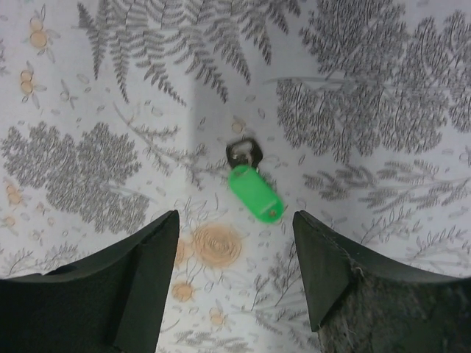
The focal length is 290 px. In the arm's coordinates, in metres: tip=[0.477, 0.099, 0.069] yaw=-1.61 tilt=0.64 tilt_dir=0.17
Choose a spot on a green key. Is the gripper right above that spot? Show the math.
Green key: pixel (247, 184)
Going straight down, the gripper lands at: (250, 186)
Offset right in the picture: about -0.002 m
Offset up in the picture: about 0.002 m
Picture right, in the arm's axes = (cos(yaw), sin(yaw)) = (cos(-1.61), sin(-1.61)) = (-0.039, -0.999)
Picture up, in the arm's axes = (-sin(yaw), cos(yaw)) = (0.999, -0.039)
Move = offset right * picture right + offset up * picture up = -0.002 * (-0.039, -0.999) + 0.002 * (0.999, -0.039) = (0.002, 0.002) m
New position = tip + move = (0.477, 0.099) + (0.002, 0.002) = (0.479, 0.101) m
Length of the move = sqrt(0.002^2 + 0.002^2) = 0.003 m
Lined up (within 0.02 m)? 0.003 < 0.02, so yes
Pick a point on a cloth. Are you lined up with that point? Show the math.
Cloth: pixel (126, 95)
Going straight down, the gripper lands at: (250, 186)
Offset right in the picture: about -0.090 m
Offset up in the picture: about 0.063 m
Picture right, in the arm's axes = (cos(yaw), sin(yaw)) = (cos(-1.61), sin(-1.61)) = (-0.039, -0.999)
Picture up, in the arm's axes = (-sin(yaw), cos(yaw)) = (0.999, -0.039)
Move = offset right * picture right + offset up * picture up = -0.090 * (-0.039, -0.999) + 0.063 * (0.999, -0.039) = (0.066, 0.087) m
New position = tip + move = (0.477, 0.099) + (0.066, 0.087) = (0.543, 0.186) m
Length of the move = sqrt(0.066^2 + 0.087^2) = 0.109 m
Lined up (within 0.02 m)? 0.109 >= 0.02, so no
